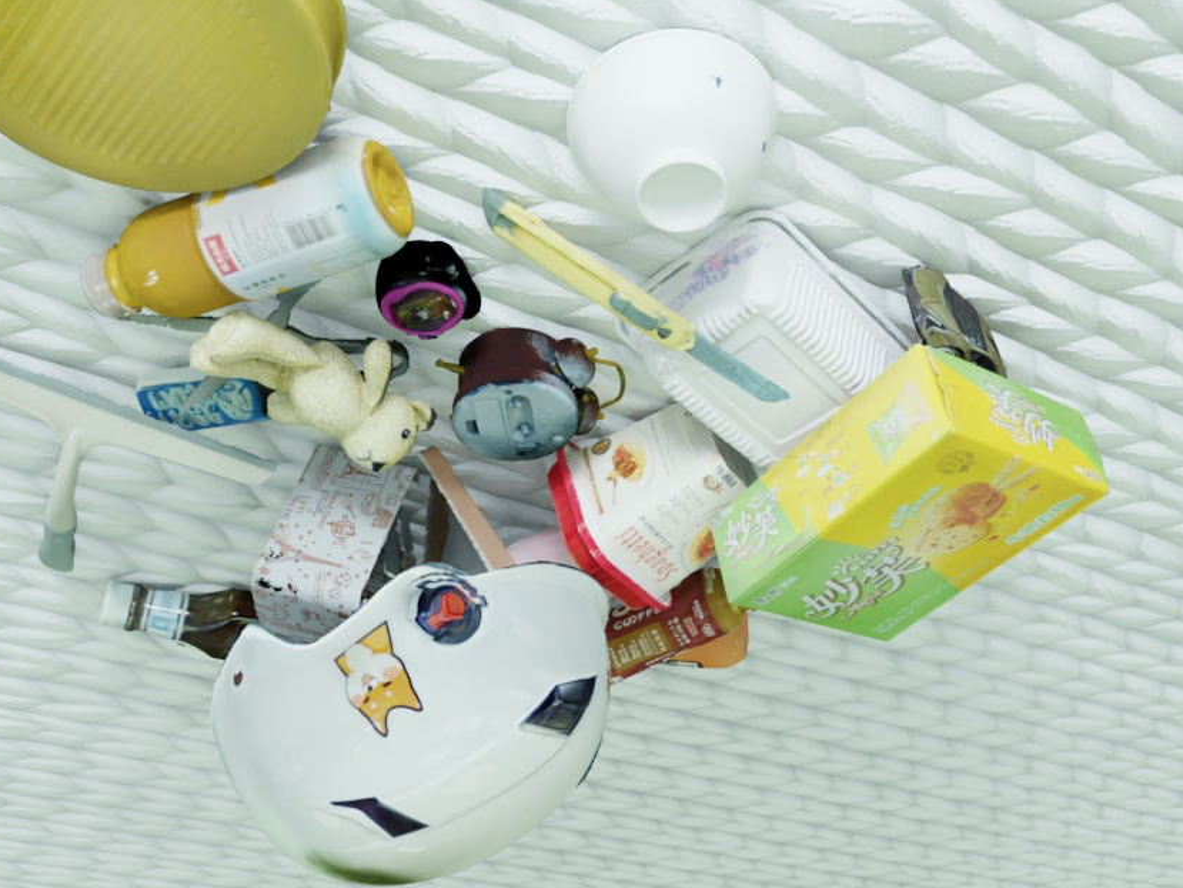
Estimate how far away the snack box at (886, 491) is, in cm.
85.3
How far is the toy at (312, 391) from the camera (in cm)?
79.7
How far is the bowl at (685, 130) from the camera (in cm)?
70.8
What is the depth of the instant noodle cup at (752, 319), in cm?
83.7
